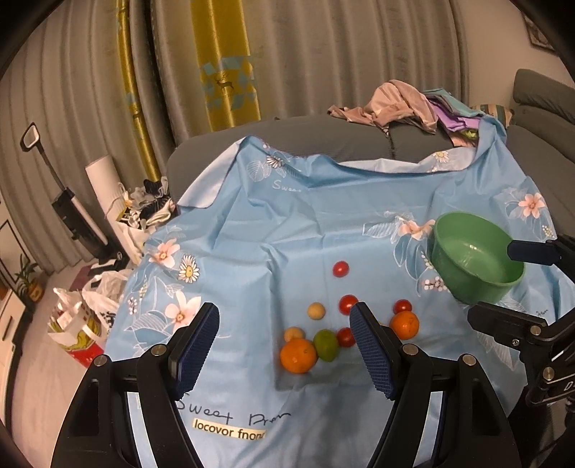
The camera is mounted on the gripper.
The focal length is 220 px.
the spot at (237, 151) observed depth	59.5cm
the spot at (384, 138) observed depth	62.2cm
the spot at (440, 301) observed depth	27.1cm
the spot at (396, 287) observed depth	33.4cm
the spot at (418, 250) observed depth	34.6cm
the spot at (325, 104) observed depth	91.8cm
